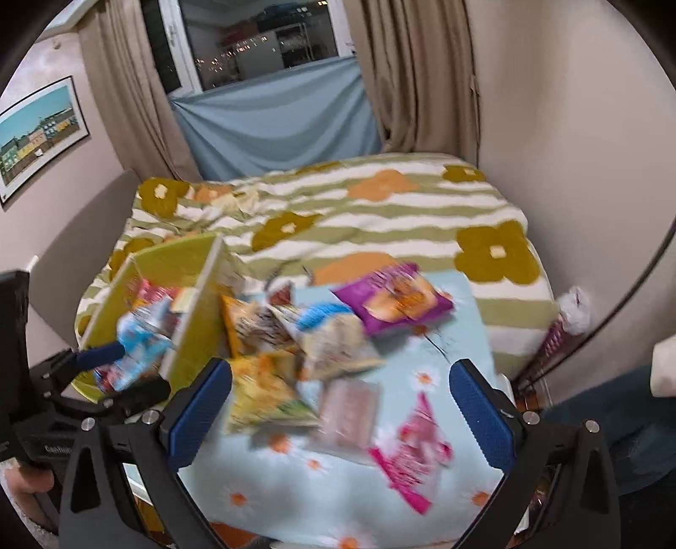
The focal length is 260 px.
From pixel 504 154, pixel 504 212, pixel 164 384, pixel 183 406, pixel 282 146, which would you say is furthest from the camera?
pixel 282 146

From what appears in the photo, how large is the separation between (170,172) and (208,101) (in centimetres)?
49.8

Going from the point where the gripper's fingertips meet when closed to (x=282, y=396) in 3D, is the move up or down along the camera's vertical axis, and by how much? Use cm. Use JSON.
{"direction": "down", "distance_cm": 7.3}

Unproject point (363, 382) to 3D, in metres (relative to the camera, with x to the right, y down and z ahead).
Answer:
(0.030, 0.113, 0.292)

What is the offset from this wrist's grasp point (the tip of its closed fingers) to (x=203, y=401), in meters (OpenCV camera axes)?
(-0.049, 0.004, -0.052)

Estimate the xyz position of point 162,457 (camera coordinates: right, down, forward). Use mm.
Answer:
(-47, 45, 46)

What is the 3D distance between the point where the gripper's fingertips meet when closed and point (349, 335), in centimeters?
15.7

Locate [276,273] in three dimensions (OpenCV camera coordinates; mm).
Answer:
(-181, -41, 748)

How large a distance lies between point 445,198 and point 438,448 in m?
0.848

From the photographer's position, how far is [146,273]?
0.433 metres

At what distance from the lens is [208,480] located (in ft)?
0.772

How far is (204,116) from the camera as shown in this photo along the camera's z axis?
1.173m

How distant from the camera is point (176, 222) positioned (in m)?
1.047

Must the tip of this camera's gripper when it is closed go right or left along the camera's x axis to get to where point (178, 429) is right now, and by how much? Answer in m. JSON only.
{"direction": "left", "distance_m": 0.049}

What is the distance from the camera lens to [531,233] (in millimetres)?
826

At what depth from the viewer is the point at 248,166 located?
1.471 metres

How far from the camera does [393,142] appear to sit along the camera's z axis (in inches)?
45.52

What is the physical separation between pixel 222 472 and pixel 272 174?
1312 mm

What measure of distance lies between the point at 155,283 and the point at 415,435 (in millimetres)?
537

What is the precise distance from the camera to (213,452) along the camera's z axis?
0.870ft

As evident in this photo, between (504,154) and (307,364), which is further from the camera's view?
(504,154)

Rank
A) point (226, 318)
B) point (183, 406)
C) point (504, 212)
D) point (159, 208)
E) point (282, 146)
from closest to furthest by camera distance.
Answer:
point (183, 406) < point (226, 318) < point (504, 212) < point (159, 208) < point (282, 146)

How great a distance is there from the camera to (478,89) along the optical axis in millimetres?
876

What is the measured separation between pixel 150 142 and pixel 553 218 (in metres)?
2.014

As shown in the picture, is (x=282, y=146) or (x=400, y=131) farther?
(x=282, y=146)

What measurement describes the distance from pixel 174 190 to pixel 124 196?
514 mm

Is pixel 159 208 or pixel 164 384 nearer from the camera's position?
pixel 164 384
